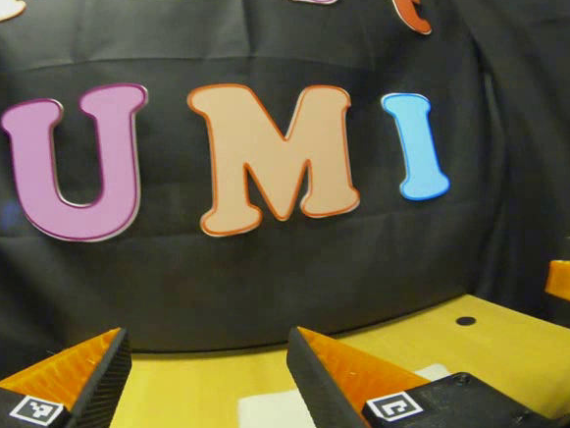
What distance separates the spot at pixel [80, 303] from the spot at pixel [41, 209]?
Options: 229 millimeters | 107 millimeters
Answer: 229 millimeters
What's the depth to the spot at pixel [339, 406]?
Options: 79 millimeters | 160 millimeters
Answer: 79 millimeters
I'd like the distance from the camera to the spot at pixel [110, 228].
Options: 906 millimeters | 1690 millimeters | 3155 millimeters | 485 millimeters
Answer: 485 millimeters
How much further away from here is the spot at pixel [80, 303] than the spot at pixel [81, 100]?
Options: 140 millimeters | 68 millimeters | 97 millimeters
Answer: 68 millimeters
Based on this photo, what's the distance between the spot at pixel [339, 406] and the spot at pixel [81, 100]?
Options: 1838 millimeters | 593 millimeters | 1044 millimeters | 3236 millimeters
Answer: 593 millimeters
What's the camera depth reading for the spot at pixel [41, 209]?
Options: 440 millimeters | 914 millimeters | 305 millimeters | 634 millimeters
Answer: 440 millimeters
